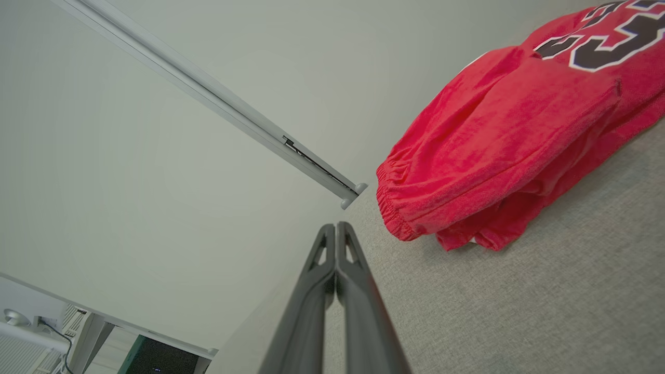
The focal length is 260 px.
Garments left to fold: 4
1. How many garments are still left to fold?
There are 4 garments left to fold.
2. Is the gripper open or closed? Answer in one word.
Closed
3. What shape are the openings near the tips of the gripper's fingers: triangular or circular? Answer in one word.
Triangular
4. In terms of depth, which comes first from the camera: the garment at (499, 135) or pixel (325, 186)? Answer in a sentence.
The garment at (499, 135) is closest.
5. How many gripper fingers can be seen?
Two fingers
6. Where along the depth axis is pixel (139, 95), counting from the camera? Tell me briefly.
Maybe 64.9 cm.
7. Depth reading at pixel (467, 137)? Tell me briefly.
Roughly 18.6 cm.
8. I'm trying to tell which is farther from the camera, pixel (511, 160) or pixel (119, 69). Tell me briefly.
Looks like pixel (119, 69).
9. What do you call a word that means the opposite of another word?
A word that means the opposite of another is called an antonym.
